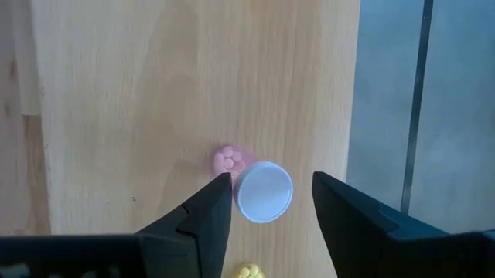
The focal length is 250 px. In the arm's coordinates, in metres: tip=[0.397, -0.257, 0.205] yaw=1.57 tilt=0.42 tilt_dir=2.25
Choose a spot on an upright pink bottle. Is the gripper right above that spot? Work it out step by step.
Upright pink bottle: at (228, 161)
Going straight down, the gripper lands at: (275, 180)
Offset right in the picture ≈ -0.007 m
Offset up in the picture ≈ -0.001 m
Picture right, in the arm's axes = (cos(yaw), sin(yaw)) = (cos(1.57), sin(1.57)) = (0.001, 1.000)
Picture up, in the arm's axes = (-sin(yaw), cos(yaw)) = (-1.000, 0.001)
Move = offset right × picture right + offset up × picture up = -0.007 × (0.001, 1.000) + (-0.001) × (-1.000, 0.001) = (0.001, -0.007) m
Target = tip + move = (0.397, -0.257) + (0.001, -0.007) = (0.398, -0.264) m
Distance to move = √(0.001² + (-0.007)²) = 0.007 m
Lined up (within 0.02 m)? 0.007 < 0.02, so yes
